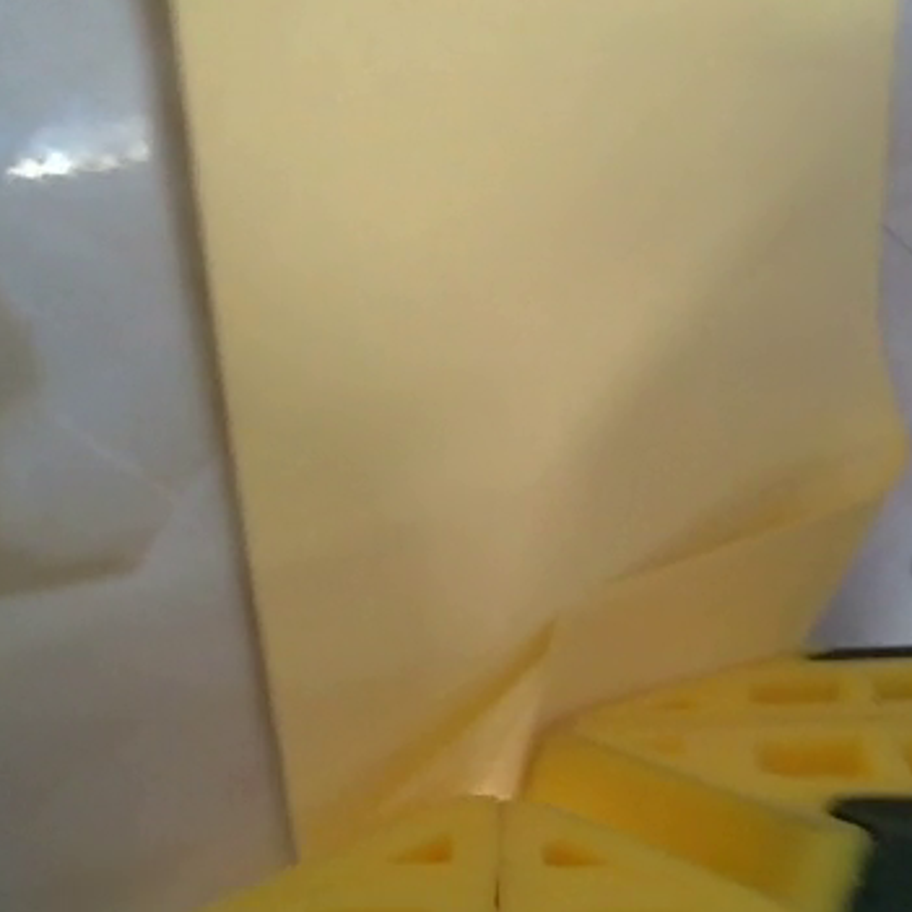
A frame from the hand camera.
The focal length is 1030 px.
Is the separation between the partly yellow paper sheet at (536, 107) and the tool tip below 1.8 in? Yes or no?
No.
